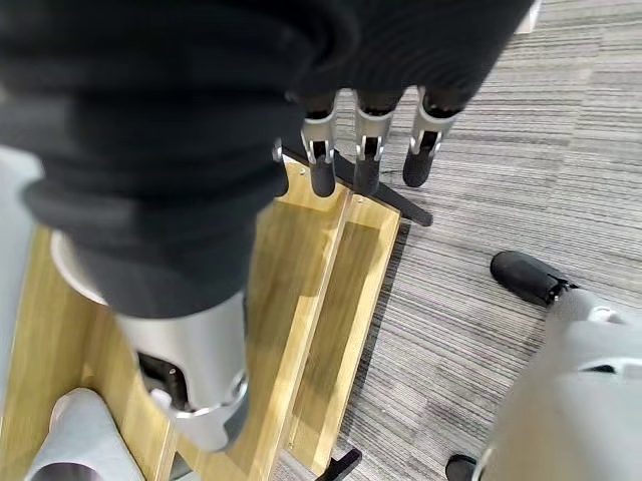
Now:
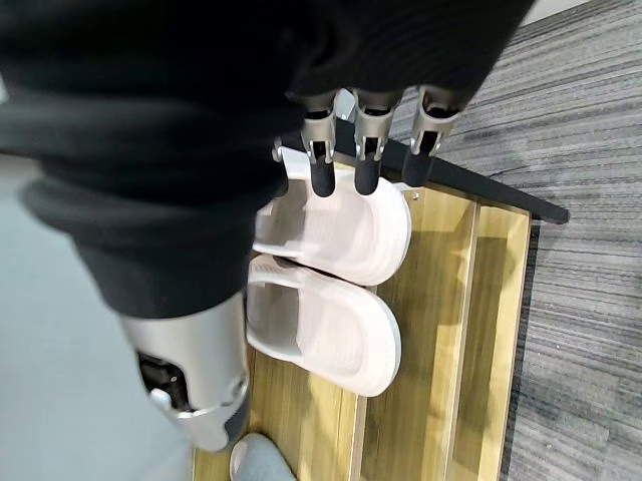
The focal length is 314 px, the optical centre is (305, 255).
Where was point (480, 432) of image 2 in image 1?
[329, 397]
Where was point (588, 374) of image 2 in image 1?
[420, 352]
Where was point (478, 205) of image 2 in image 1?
[351, 193]
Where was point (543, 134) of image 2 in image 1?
hidden
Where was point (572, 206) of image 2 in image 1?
[436, 213]
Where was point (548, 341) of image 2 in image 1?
[397, 322]
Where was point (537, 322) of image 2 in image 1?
[393, 306]
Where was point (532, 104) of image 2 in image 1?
hidden
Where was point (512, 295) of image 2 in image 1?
[374, 279]
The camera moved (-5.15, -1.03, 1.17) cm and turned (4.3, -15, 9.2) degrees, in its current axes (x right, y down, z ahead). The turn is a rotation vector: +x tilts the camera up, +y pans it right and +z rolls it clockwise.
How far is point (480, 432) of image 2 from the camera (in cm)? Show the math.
Same point in image 1: (329, 397)
Lens distortion: small
With the camera's turn undone = (329, 397) rotated by (-4.3, 15, -9.2) degrees = (446, 424)
Shift in x = 446 - 480 = -34 px
Pixels from centre = 446 - 305 = 141 px
Depth = (focal length × move right - pixels from centre × move ahead) / shift = (314 × (-5.15) - 141 × 1.17) / (-34) = (-1617.1 - 164.97) / (-34) = -1782.07 / (-34) = 52.4 cm
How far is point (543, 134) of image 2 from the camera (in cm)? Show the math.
Same point in image 1: hidden, so can't triangulate
Depth ≈ 54.4 cm
